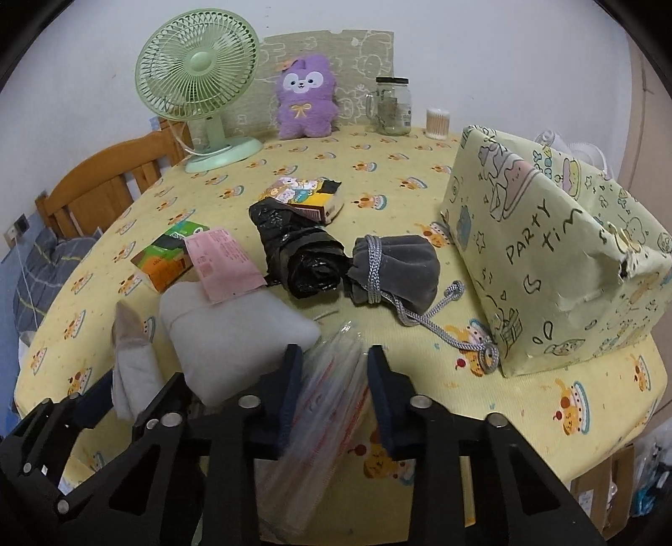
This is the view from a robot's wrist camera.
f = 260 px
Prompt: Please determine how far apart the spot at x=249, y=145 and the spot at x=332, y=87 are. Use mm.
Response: 228

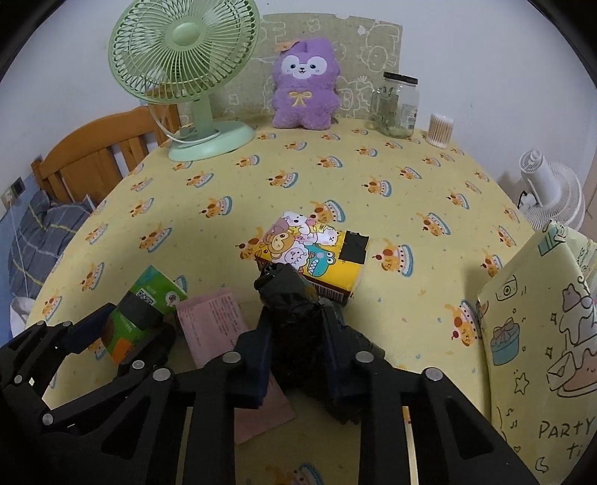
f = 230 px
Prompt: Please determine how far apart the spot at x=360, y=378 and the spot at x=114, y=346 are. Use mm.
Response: 146

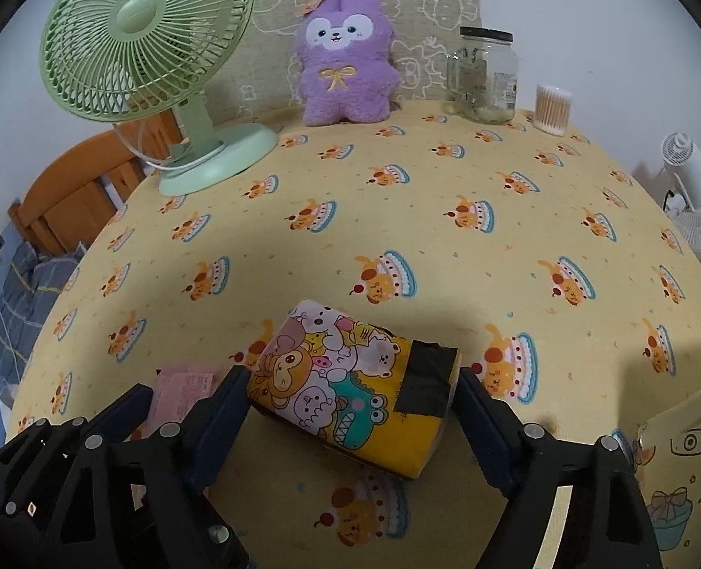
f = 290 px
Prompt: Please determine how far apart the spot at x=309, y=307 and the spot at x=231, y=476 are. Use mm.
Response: 85

